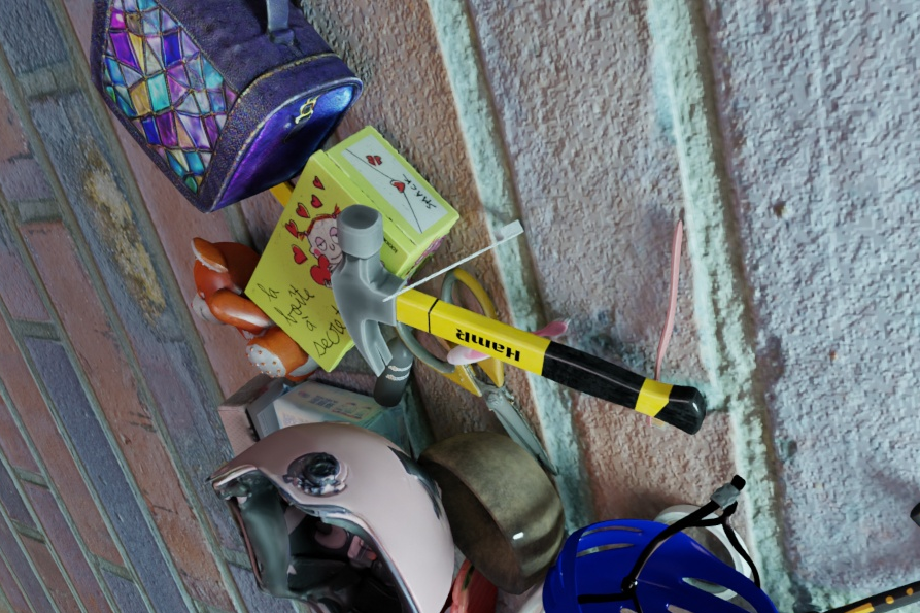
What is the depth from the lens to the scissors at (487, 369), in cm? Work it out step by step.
Edge pixels: (399, 324), (554, 475)
Real size across the view ≈ 20.0 cm
Apparent size = √((554 - 399)² + (475 - 324)²) = 216 px
Focal length ≈ 950 px
Distance from the camera = focal length × real size / apparent size = 950 × 20.0 / 216 = 88.0 cm
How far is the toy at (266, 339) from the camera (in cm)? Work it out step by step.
Edge pixels: (200, 237), (275, 378)
Real size across the view ≈ 16.8 cm
Apparent size = √((275 - 200)² + (378 - 237)²) = 160 px
Distance from the camera = focal length × real size / apparent size = 950 × 16.8 / 160 = 99.8 cm
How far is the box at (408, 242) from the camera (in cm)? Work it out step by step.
Edge pixels: (410, 163), (273, 321)
Real size across the view ≈ 19.4 cm
Apparent size = √((410 - 273)² + (321 - 163)²) = 209 px
Distance from the camera = focal length × real size / apparent size = 950 × 19.4 / 209 = 88.2 cm
